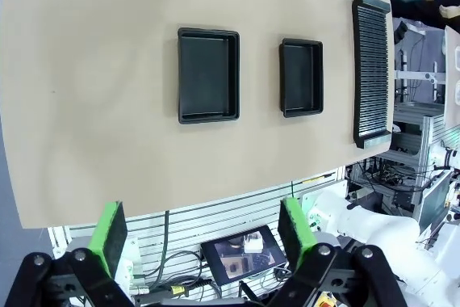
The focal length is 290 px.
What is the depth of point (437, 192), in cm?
154.8
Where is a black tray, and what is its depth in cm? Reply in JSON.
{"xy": [207, 75], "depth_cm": 61.5}
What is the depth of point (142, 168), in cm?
58.6
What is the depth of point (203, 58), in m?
0.606
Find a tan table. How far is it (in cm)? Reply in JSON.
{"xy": [89, 122], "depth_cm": 52.9}
